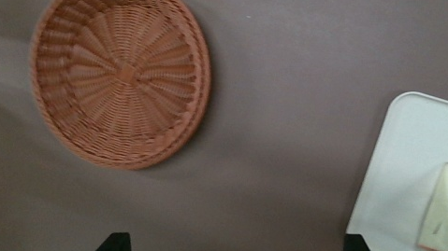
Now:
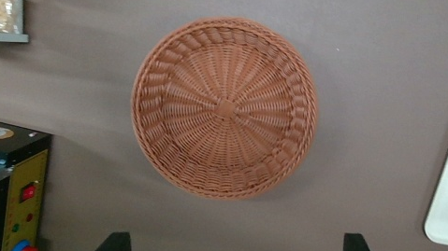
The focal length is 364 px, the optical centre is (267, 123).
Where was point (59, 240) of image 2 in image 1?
out of view
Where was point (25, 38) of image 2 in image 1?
out of view
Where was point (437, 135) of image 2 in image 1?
[363, 123]
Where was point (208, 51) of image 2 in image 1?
[113, 12]
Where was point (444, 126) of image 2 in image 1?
[372, 112]
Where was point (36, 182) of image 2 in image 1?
out of view
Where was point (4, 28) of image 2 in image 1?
out of view
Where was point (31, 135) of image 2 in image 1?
out of view
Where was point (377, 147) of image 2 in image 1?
[292, 131]
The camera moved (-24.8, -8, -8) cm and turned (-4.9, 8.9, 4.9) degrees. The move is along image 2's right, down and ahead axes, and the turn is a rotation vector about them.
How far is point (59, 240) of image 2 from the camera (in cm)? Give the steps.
Same point in image 1: out of view, so can't triangulate
Depth ≈ 67.0 cm
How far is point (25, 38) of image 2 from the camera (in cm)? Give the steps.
Same point in image 1: out of view, so can't triangulate
Depth ≈ 58.0 cm
